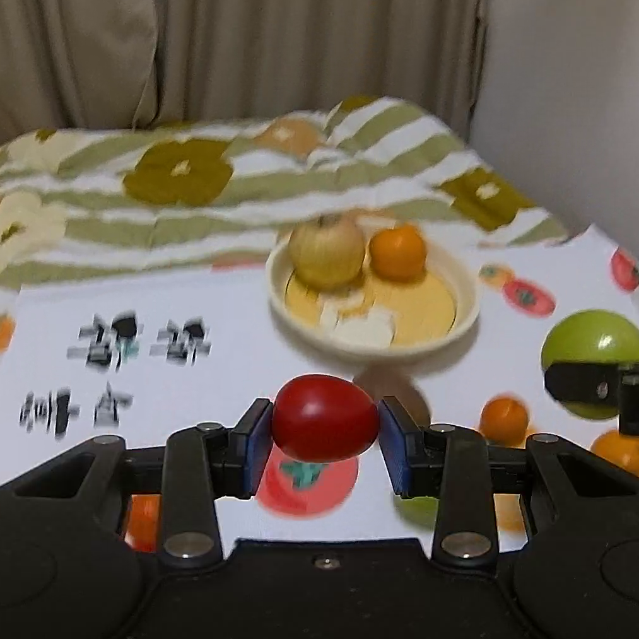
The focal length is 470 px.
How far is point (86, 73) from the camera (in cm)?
107.3
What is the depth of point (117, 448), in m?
0.092
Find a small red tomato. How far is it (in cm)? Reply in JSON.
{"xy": [325, 418], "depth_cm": 13.5}
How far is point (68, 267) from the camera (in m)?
0.760
